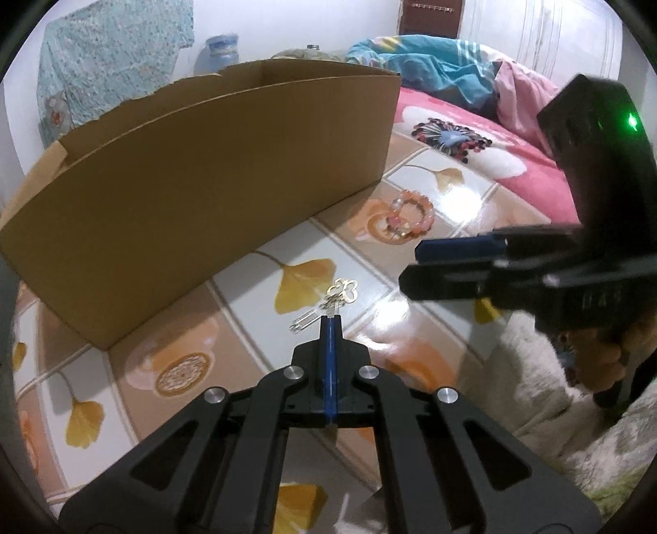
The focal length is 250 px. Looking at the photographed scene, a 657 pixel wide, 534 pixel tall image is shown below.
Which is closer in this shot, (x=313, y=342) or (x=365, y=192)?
(x=313, y=342)

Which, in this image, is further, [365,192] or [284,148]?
[365,192]

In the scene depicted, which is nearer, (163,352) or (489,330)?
(163,352)

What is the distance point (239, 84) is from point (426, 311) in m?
0.344

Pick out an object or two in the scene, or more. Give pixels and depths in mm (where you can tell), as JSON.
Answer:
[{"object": "pink flowered blanket", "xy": [472, 136], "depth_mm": 305}, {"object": "white shaggy rug", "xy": [534, 390]}, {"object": "tiled tabletop", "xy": [255, 271], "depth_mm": 168}, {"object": "open cardboard box", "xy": [197, 173], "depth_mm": 107}, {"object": "small earring", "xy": [339, 294], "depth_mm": 160}]

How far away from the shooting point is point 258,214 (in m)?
0.159

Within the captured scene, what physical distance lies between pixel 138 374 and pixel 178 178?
0.118 metres

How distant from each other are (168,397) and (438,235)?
231 mm

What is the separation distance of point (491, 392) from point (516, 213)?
0.189m

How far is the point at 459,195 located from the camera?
0.752 ft

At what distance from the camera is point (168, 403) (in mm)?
103

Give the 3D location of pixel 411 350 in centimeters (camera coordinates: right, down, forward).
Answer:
(4.7, 5.2, 13.6)

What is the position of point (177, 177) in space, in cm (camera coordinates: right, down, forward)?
(-7.3, -4.0, 9.9)

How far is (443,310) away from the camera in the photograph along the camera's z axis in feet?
0.508

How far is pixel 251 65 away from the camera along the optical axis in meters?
0.251

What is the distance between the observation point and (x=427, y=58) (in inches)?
19.20

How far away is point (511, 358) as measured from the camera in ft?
0.431

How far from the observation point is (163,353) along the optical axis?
122 mm
